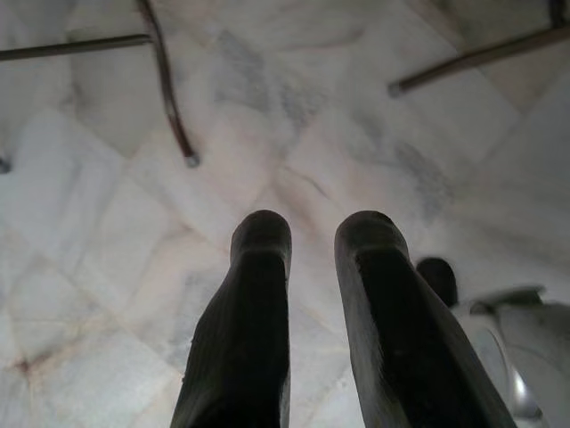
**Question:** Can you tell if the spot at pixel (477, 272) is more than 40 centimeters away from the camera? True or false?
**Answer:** True.

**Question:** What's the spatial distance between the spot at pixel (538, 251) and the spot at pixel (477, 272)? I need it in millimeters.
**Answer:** 93 millimeters.

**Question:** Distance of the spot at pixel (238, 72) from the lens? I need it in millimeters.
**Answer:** 661 millimeters.

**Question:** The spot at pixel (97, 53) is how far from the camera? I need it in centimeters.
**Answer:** 77.6 centimeters.

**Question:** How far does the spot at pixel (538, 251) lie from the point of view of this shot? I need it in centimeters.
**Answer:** 55.5 centimeters.

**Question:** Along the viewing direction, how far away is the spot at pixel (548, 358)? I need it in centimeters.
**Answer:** 21.4 centimeters.

